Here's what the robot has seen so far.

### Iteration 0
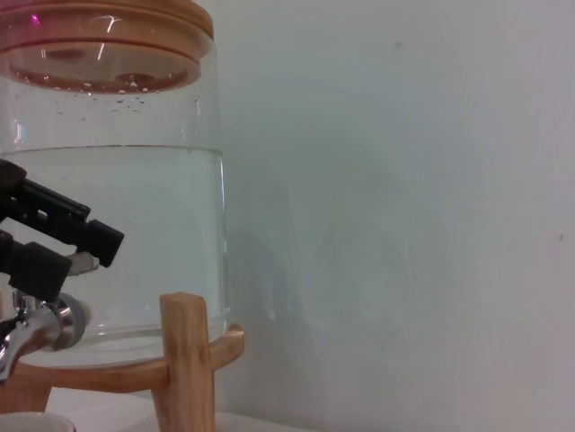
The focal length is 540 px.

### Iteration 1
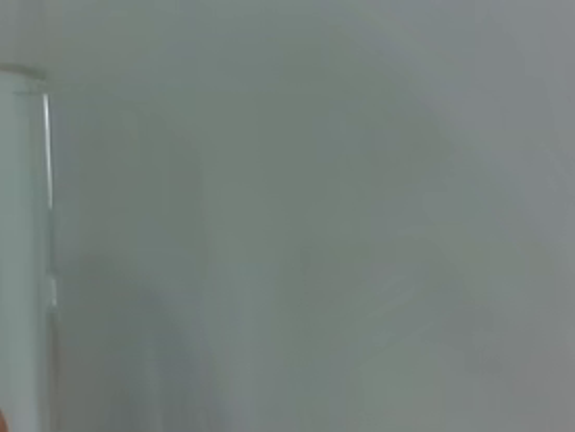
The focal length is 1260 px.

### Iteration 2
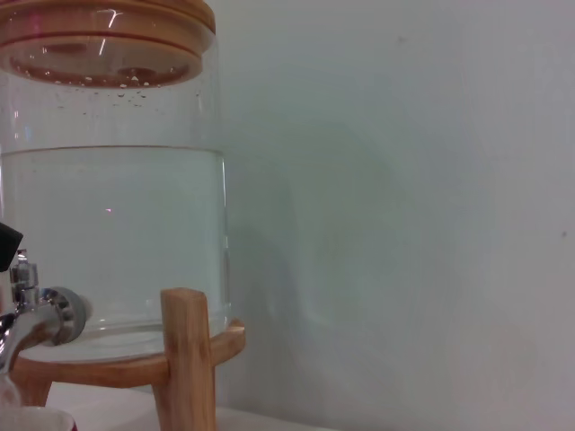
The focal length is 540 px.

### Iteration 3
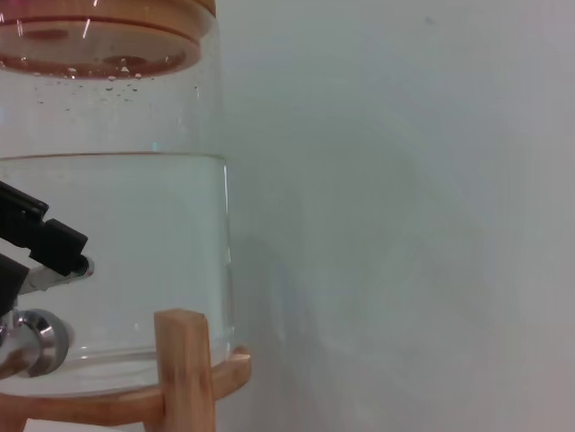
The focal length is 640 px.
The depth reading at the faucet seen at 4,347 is 11.9 inches.
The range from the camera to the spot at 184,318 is 12.3 inches.
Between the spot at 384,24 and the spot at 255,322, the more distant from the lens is the spot at 255,322.
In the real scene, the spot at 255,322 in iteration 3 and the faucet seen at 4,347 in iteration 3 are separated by 9.4 inches, point to point.
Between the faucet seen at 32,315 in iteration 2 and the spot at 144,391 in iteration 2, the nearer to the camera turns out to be the faucet seen at 32,315 in iteration 2.
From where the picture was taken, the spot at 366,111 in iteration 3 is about 17.8 inches away.
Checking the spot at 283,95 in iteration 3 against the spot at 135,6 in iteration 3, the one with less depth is the spot at 135,6 in iteration 3.
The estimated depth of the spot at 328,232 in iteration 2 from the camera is 18.1 inches.
